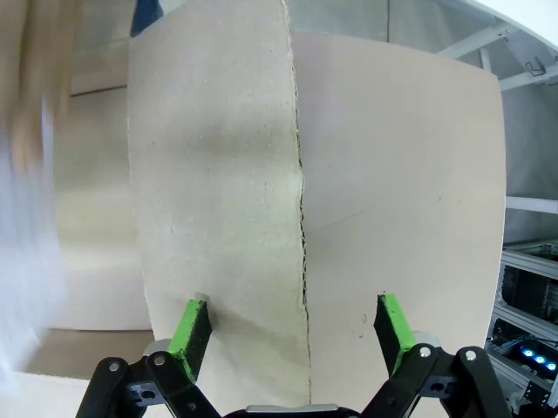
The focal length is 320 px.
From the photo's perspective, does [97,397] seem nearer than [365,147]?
Yes

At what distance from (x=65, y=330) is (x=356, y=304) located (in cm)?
33.1

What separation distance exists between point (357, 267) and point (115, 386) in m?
0.253

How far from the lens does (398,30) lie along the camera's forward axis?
105.8cm

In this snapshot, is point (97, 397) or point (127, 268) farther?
point (127, 268)

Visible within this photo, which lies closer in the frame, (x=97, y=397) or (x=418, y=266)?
(x=97, y=397)

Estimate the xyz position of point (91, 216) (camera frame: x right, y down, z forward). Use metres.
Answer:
(-0.186, -0.003, 0.289)

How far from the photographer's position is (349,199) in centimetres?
29.3

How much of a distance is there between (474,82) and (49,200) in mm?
489

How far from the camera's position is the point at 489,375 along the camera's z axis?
0.075 metres

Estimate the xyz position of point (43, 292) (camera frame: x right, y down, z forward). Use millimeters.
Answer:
(-268, 85, 294)

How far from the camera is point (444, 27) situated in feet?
3.483

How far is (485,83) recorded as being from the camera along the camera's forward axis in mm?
285

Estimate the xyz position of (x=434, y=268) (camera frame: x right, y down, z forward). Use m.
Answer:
(0.168, 0.052, 0.302)

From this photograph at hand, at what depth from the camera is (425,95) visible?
287 mm

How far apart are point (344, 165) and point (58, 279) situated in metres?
0.327

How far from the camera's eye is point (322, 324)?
0.984ft

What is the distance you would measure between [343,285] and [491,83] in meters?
0.290

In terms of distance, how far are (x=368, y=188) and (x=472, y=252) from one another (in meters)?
0.144

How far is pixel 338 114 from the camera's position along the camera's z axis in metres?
0.286

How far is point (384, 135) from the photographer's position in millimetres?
290
